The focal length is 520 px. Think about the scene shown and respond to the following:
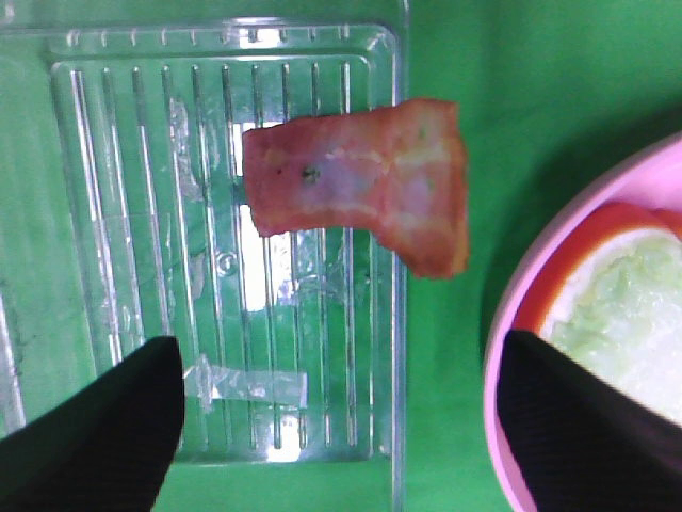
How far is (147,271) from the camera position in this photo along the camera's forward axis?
0.700 ft

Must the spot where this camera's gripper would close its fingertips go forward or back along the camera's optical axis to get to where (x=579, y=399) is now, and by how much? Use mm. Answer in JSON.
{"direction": "back", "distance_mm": 33}

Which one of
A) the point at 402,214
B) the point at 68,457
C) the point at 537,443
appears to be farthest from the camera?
the point at 402,214

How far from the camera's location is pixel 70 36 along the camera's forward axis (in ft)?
0.621

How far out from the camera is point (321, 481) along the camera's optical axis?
0.241 metres

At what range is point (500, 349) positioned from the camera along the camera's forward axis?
0.188 metres

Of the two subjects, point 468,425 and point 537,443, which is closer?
point 537,443

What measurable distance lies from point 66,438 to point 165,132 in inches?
5.59

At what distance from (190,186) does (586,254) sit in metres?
0.149

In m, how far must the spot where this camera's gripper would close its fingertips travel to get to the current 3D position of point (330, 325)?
0.099

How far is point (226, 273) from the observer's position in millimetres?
213

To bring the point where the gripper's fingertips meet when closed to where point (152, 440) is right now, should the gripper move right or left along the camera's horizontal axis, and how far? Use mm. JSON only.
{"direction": "left", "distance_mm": 36}

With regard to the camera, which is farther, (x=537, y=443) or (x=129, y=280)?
(x=129, y=280)

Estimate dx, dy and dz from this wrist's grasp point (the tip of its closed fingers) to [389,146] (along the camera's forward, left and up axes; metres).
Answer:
(0.030, -0.015, 0.056)

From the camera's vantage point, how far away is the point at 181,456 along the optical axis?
0.237 metres

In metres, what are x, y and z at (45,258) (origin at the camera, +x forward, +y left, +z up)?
(0.212, 0.117, -0.010)

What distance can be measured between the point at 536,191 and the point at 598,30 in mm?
60

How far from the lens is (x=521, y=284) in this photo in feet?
0.596

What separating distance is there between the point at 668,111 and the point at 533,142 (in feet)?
0.164

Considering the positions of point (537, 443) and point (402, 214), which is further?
point (402, 214)

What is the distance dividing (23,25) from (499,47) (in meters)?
0.170

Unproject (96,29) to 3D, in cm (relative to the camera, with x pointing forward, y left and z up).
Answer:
(18.9, 8.6, 7.2)

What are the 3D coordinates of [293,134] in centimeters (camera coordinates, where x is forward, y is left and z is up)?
(19.5, 1.7, 3.6)

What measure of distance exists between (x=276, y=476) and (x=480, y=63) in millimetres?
195

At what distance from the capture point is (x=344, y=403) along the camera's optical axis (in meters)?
0.230

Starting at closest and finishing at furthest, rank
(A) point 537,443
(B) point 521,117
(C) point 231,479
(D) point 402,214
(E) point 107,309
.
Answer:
(A) point 537,443 → (D) point 402,214 → (B) point 521,117 → (E) point 107,309 → (C) point 231,479

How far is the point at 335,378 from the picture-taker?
22.6 cm
